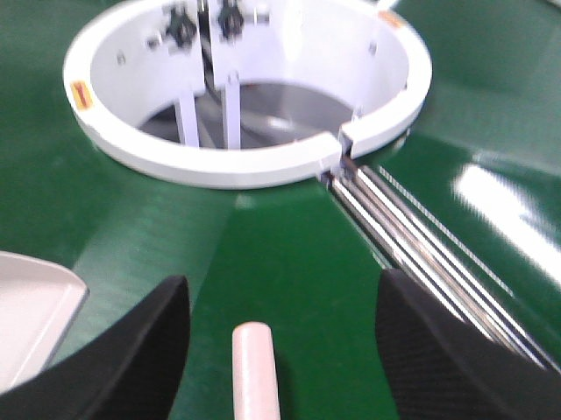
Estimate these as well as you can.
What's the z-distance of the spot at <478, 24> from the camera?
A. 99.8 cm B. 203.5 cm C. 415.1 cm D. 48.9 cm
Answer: A.
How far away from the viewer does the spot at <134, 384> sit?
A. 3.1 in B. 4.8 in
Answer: A.
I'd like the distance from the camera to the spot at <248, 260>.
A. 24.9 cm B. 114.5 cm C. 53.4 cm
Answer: C.
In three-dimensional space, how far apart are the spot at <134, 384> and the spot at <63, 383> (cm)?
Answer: 1.3 cm
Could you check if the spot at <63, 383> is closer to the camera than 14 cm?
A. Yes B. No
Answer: A.
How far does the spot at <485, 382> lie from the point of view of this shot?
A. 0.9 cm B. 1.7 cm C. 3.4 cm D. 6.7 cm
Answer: D.
